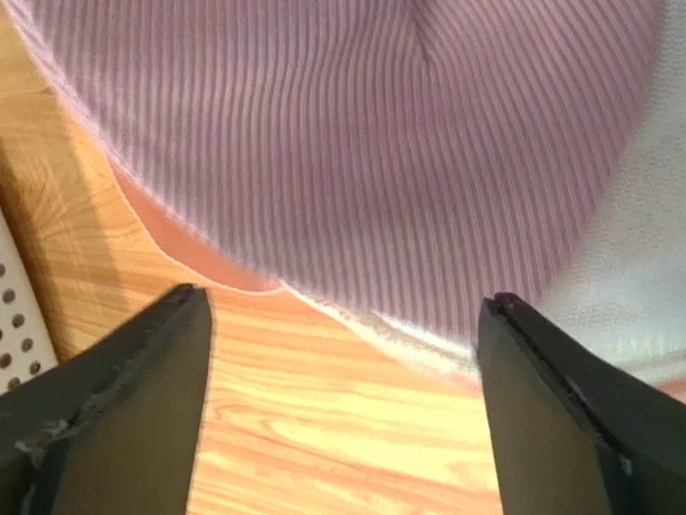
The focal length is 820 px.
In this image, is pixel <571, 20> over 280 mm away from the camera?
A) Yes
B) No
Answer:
B) No
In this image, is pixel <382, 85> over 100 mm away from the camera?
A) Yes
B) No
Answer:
A) Yes
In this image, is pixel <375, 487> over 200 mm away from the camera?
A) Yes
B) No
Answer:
A) Yes
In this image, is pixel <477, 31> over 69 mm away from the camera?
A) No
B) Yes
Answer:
B) Yes
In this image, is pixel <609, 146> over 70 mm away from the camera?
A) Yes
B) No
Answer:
A) Yes
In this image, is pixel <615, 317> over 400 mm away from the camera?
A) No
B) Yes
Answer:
A) No
